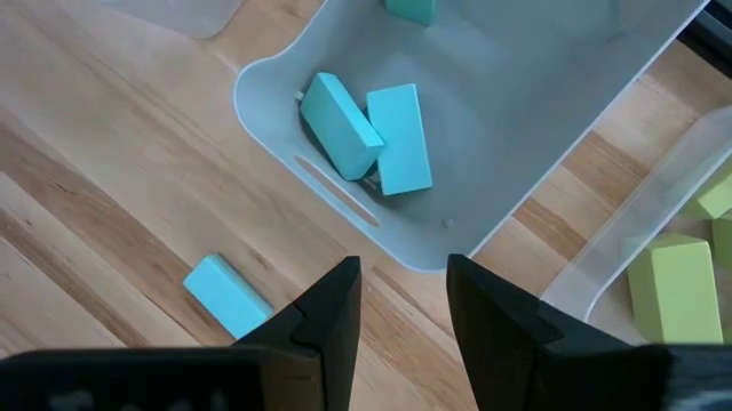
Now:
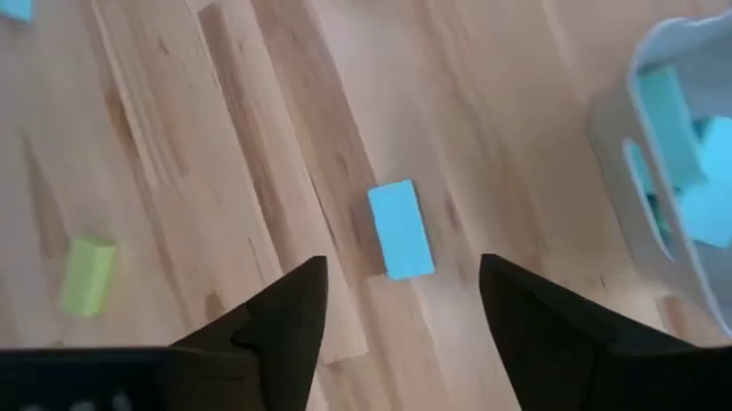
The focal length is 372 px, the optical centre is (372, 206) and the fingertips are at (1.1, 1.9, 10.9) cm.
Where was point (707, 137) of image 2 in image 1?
[368, 114]
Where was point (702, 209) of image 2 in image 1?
[396, 168]
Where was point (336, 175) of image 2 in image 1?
[160, 280]
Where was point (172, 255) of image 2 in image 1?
out of view
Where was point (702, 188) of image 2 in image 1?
[387, 154]
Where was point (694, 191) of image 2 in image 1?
[383, 158]
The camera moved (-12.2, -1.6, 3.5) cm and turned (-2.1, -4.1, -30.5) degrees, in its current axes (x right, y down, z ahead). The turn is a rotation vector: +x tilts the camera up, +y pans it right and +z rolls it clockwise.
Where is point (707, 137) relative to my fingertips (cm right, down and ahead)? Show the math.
Match in image 1: (368, 114)
Lens distortion: small
With the camera's turn undone = (368, 114) rotated by (2.1, 4.1, 30.5) degrees = (445, 117)
Disparity in x = 445 − 707 = -262 px
Pixels from centre = 445 − 372 = 73 px
Depth = (focal length × move right − pixels from centre × move ahead) ÷ disparity = (372 × (-12.2) − 73 × 3.5) ÷ (-262) = (-4538.4 − 255.5) ÷ (-262) = -4793.9 ÷ (-262) = 18.3 cm
Right of the camera ≈ 16.7 cm
Down from the camera ≈ -3.5 cm
From the fingertips = (right, down, depth) − fingertips = (16.7, -3.5, 18.3) − (1.1, 1.9, 10.9) = (15.6, -5.4, 7.4) cm
Between the fingers? no
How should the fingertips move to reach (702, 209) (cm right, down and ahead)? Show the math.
Match in image 1: (396, 168)
Lens distortion: small
With the camera's turn undone = (396, 168) rotated by (2.1, 4.1, 30.5) degrees = (442, 179)
Disparity in x = 442 − 702 = -260 px
Pixels from centre = 442 − 372 = 70 px
Depth = (focal length × move right − pixels from centre × move ahead) ÷ disparity = (372 × (-12.2) − 70 × 3.5) ÷ (-260) = (-4538.4 − 245) ÷ (-260) = -4783.4 ÷ (-260) = 18.4 cm
Right of the camera ≈ 16.6 cm
Down from the camera ≈ 0.1 cm
From the fingertips = (right, down, depth) − fingertips = (16.6, 0.1, 18.4) − (1.1, 1.9, 10.9) = (15.5, -1.8, 7.5) cm
Between the fingers? no
